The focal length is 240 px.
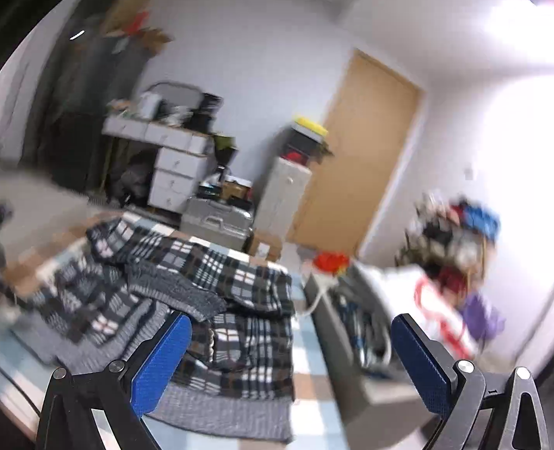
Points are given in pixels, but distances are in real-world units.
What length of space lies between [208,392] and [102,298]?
0.231 meters

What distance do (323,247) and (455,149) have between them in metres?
1.698

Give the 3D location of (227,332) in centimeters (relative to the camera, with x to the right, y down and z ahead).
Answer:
(-9.2, 19.3, 39.3)

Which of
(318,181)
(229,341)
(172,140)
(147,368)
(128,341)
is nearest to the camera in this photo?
(147,368)

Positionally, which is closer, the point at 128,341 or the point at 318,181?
the point at 128,341

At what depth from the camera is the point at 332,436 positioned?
0.261 m

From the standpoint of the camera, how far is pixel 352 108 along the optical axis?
6.869 feet

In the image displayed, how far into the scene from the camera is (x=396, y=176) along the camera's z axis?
2323 millimetres

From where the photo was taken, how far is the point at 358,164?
7.489 feet

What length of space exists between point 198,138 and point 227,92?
0.664 m

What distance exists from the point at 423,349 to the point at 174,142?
1.885m

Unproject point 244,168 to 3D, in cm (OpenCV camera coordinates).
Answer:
(-30.7, -52.8, 218.0)

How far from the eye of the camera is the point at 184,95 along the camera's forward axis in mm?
1826

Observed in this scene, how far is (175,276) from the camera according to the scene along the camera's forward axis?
416 mm

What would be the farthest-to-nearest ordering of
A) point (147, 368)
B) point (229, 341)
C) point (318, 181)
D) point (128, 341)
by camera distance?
point (318, 181) > point (229, 341) > point (128, 341) > point (147, 368)

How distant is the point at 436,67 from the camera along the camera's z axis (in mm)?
1715

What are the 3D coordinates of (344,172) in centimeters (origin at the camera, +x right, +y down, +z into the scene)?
(67.4, -53.9, 229.7)

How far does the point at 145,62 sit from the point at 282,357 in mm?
2608

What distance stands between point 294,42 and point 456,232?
2.164 m

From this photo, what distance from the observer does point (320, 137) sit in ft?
5.975

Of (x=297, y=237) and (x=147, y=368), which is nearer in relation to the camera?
(x=147, y=368)

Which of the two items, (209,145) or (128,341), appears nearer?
(128,341)

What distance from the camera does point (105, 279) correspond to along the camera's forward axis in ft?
1.110
